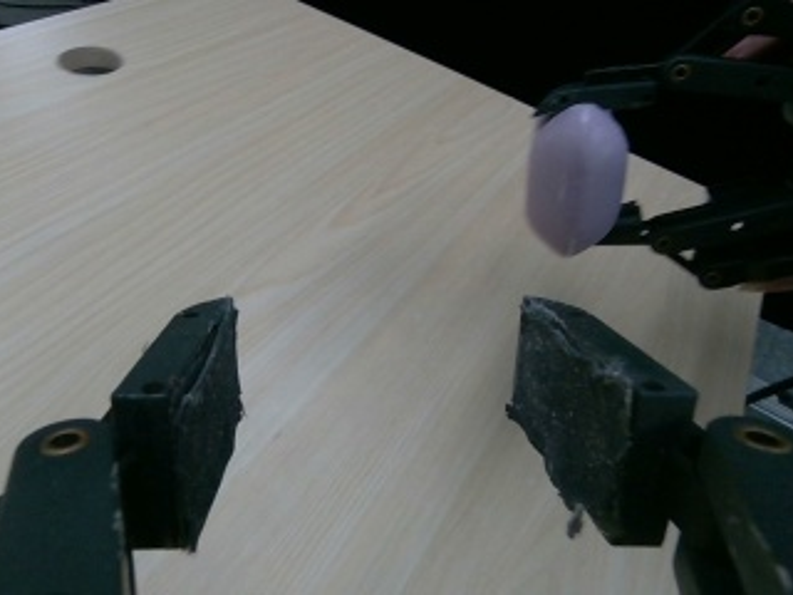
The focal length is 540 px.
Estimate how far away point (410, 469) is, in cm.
24.7
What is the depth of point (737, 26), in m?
0.174
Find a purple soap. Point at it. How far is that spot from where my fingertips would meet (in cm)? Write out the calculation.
Where the fingertips would meet: at (382, 333), depth ≈ 11.4 cm
Purple soap: at (578, 152), depth ≈ 18.3 cm
Forward = object depth - fingertip depth = 18.3 - 11.4 = 6.9 cm
Right of the fingertips ≈ 7.3 cm
Down from the fingertips ≈ -5.7 cm
Total distance = √(forward² + right² + down²) = √(6.9² + 7.3² + (-5.7)²) = 11.5 cm
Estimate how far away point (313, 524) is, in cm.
22.3
